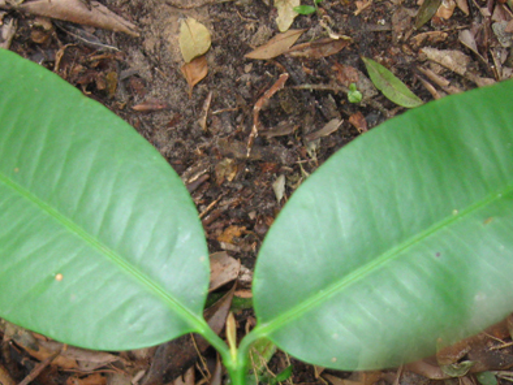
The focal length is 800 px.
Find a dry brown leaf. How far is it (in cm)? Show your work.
Pixel: (78, 13)
Edges: (24, 3), (134, 26)
Apparent size = √((134 - 24)² + (26 - 3)²) = 112 px
Real size ≈ 4.2 cm
Distance from the camera = focal length · real size / apparent size = 800 · 4.2 / 112 = 30.0 cm
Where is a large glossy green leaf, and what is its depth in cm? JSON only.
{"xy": [461, 217], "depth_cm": 20.5}
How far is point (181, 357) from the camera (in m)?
0.295
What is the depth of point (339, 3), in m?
0.295
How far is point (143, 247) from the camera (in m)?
0.211
